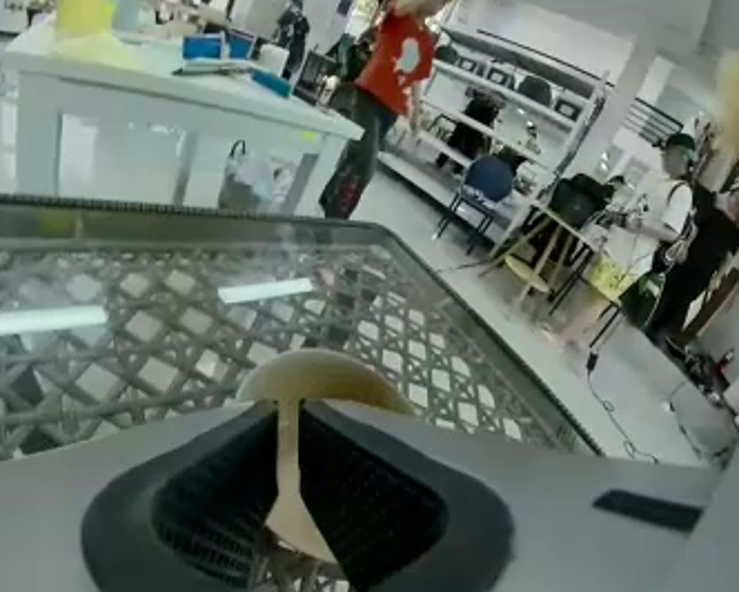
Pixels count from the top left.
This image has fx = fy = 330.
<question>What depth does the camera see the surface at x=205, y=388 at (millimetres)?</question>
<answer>218 mm</answer>
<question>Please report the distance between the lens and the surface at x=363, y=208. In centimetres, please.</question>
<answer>266.7 cm</answer>
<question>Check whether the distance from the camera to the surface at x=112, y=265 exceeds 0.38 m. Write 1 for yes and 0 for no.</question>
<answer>0</answer>
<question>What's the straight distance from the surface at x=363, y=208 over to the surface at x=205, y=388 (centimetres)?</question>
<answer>257.0 cm</answer>
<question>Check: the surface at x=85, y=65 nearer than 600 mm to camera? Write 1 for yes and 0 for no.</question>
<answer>1</answer>
